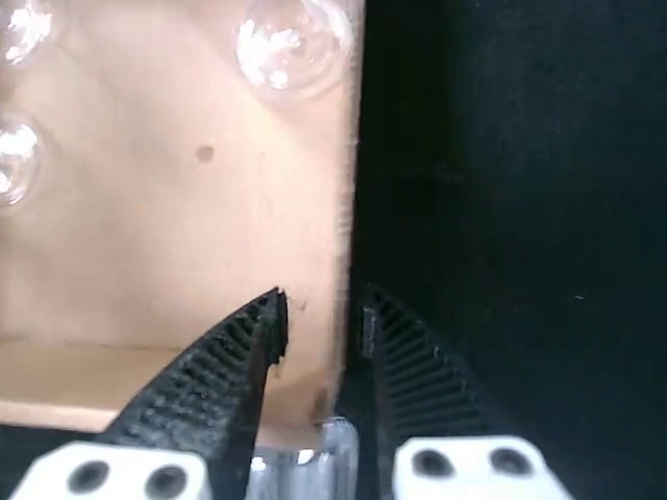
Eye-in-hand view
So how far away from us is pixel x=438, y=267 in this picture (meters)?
Around 0.153m.

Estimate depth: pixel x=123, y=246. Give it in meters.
Around 0.166m.

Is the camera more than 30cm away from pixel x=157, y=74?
Nope.

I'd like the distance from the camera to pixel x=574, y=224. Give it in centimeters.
Around 14.6cm.

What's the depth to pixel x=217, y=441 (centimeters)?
Around 8.2cm.

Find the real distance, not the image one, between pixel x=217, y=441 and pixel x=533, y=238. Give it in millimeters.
Around 112mm.

